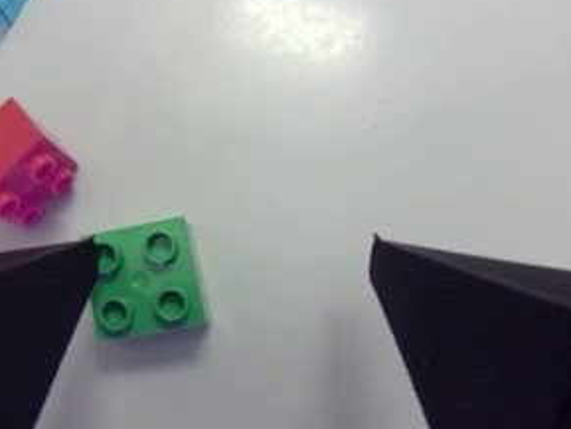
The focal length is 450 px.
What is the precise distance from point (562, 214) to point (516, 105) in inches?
1.89

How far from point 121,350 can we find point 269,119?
0.09m

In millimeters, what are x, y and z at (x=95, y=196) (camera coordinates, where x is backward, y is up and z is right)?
(-141, 5, -63)

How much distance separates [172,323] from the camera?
0.392 feet

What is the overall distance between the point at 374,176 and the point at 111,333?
98mm

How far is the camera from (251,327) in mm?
140

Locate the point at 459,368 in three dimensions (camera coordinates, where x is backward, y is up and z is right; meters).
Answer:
(-0.075, -0.029, 0.032)

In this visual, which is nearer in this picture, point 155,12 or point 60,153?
point 60,153

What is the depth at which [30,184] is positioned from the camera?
12.0 cm

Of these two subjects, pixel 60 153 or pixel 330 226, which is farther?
pixel 330 226

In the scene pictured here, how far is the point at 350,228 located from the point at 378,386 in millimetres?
54

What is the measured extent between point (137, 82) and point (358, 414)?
13.8 cm

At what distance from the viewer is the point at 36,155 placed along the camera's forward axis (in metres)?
0.11

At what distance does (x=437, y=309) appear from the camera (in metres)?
0.08

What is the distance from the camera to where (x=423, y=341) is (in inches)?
3.46

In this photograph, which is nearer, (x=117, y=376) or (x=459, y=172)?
(x=117, y=376)

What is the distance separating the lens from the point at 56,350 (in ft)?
0.27

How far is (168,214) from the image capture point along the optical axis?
5.62 inches

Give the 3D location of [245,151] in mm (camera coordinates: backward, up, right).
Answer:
(-149, 21, -13)

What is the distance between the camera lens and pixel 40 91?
0.474 feet

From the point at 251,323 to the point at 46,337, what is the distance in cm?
7.3
